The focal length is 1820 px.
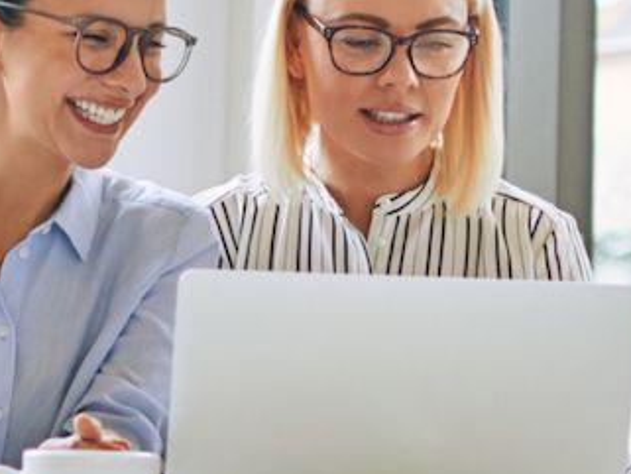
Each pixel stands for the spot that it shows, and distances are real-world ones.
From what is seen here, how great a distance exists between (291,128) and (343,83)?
135 mm

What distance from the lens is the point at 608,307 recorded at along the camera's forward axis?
131 centimetres

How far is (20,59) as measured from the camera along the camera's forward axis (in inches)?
81.4

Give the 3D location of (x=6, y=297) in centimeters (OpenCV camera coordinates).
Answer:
(-34, 7, 198)

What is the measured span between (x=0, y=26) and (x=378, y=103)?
1.46ft

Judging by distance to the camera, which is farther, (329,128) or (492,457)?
(329,128)

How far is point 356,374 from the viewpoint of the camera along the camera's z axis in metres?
1.30

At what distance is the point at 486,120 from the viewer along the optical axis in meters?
2.21

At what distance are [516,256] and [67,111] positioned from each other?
57cm

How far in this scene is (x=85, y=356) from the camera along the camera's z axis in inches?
78.4

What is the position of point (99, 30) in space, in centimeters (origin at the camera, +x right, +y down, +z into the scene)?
(-24, -23, 204)

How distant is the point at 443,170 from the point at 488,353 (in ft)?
3.05

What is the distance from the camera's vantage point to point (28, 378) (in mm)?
1962

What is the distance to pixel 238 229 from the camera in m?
2.20

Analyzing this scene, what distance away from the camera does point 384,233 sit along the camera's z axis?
2.19m

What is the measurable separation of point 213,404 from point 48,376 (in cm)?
70

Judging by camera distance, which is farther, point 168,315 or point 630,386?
point 168,315

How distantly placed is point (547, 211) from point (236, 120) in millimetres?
778

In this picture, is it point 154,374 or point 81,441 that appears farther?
point 154,374

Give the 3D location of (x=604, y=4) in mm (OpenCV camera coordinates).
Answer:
(547, -440, 3479)

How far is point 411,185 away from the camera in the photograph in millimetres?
2235
